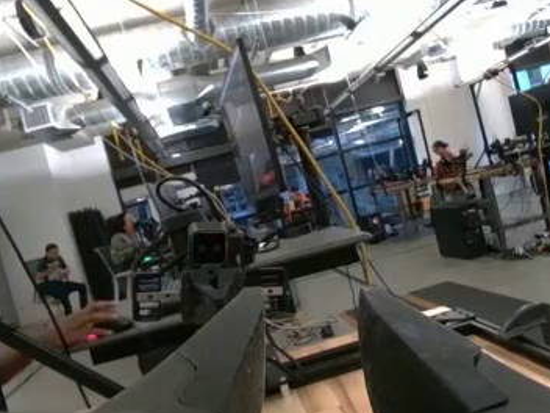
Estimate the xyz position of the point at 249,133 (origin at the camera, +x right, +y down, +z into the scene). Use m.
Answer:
(-0.070, -0.193, 1.360)

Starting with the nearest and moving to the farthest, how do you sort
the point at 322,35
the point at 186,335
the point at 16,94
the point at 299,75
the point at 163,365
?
1. the point at 163,365
2. the point at 186,335
3. the point at 16,94
4. the point at 322,35
5. the point at 299,75

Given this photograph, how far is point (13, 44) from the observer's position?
4.14 meters

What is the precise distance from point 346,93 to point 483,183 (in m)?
1.75

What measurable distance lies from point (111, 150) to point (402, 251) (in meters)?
3.45

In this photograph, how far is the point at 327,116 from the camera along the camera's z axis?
5679 millimetres

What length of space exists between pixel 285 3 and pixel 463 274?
9.425ft

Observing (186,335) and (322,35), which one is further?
(322,35)

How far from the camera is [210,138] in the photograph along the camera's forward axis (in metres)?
5.41

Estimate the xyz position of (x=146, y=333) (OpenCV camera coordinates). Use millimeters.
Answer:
(-305, 301, 1182)

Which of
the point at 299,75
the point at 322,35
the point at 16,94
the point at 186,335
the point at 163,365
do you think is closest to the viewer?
the point at 163,365

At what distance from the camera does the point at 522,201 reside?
4958 mm

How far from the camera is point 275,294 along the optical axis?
25.63 inches

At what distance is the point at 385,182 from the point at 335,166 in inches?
23.21

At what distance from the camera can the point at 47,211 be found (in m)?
5.28

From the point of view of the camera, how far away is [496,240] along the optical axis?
15.981 feet

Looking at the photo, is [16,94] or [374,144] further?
[374,144]

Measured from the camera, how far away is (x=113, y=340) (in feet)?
3.84

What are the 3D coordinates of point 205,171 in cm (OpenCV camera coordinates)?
(-74.4, -37.2, 540.5)

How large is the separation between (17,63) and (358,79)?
3358 mm

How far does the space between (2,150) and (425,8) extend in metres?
4.51

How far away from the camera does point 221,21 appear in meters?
4.54

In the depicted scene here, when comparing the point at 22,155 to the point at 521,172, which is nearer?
the point at 521,172
